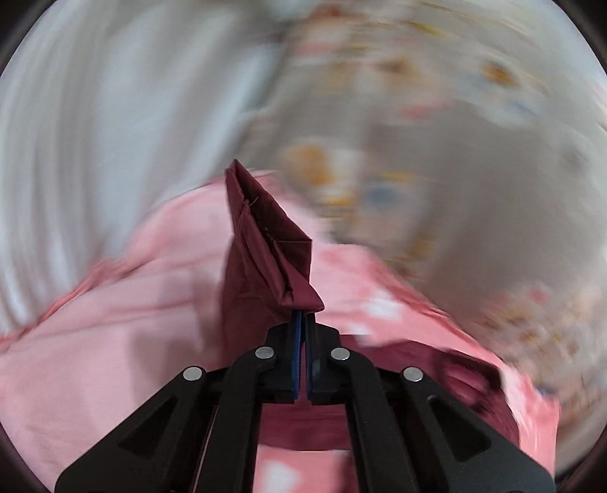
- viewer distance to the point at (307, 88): 362 mm
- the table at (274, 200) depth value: not in view
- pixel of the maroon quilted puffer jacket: maroon quilted puffer jacket not found
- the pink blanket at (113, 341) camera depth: 188 mm
